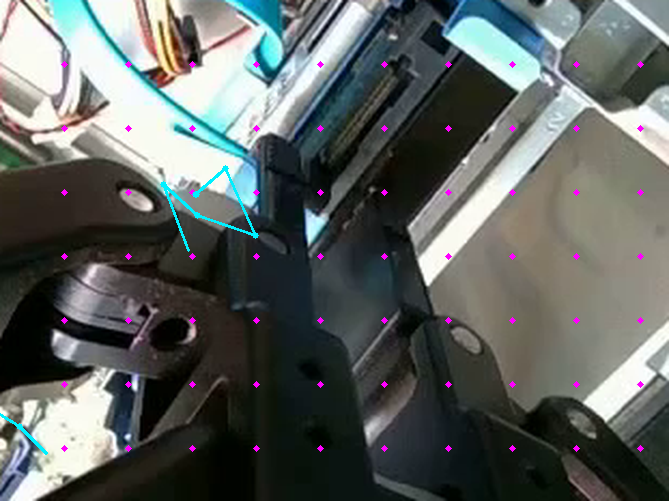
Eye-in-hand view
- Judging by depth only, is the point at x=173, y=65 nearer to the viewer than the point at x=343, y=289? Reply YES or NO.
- NO
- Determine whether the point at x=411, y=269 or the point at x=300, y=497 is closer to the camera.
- the point at x=300, y=497
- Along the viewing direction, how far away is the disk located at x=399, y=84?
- 0.155 m
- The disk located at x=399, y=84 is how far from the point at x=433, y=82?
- 0.006 m
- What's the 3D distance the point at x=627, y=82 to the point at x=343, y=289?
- 0.062 m
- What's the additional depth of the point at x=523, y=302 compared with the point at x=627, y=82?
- 0.103 m
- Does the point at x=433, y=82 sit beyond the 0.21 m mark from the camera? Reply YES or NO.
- NO
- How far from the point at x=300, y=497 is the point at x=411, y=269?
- 0.071 m
